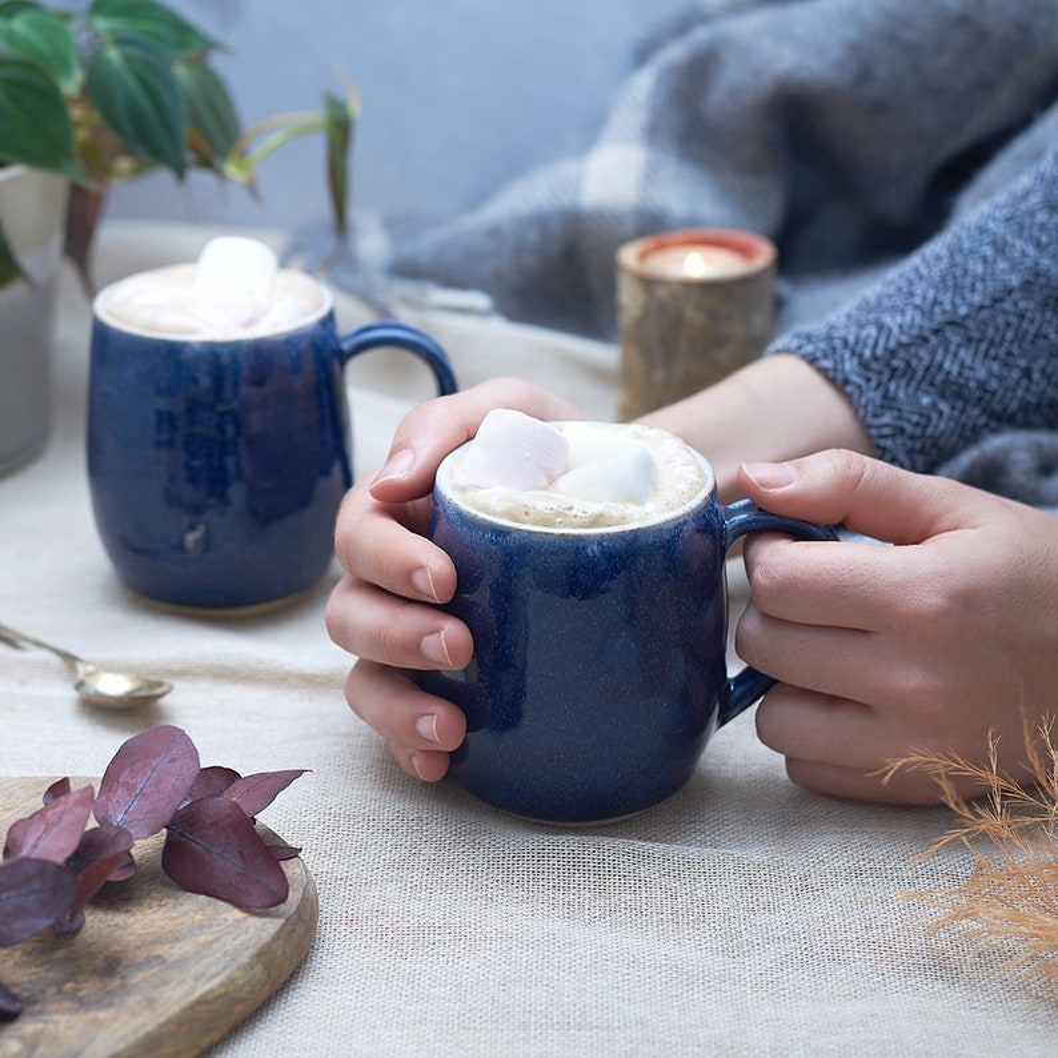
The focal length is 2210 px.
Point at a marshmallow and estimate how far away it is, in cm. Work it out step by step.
Position in the image: (513, 453)
Edge pixels: (459, 465), (568, 444)
Span in pixels = sqrt((568 - 459)^2 + (465 - 444)^2) = 111 px
Actual span ≈ 3.2 cm
Depth = focal length * actual span / span in pixels = 2210 * 3.2 / 111 = 63.7 cm
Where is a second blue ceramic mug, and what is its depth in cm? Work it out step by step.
Position in the image: (227, 455)
Edge pixels: (109, 556), (403, 324)
Span in pixels = sqrt((403 - 109)^2 + (556 - 324)^2) = 375 px
Actual span ≈ 13.2 cm
Depth = focal length * actual span / span in pixels = 2210 * 13.2 / 375 = 77.8 cm
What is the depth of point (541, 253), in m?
1.06
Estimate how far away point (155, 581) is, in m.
0.80
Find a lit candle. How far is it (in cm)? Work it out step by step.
Position in the image: (689, 312)
Edge pixels: (618, 415), (745, 232)
Span in pixels = sqrt((745 - 618)^2 + (415 - 232)^2) = 223 px
Actual span ≈ 9.3 cm
Depth = focal length * actual span / span in pixels = 2210 * 9.3 / 223 = 92.2 cm
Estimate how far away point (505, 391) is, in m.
0.72
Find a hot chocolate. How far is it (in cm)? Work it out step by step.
Position in the image: (576, 473)
Edge pixels: (451, 468), (712, 479)
Span in pixels = sqrt((712 - 451)^2 + (479 - 468)^2) = 261 px
Actual span ≈ 7.5 cm
Depth = focal length * actual span / span in pixels = 2210 * 7.5 / 261 = 63.5 cm
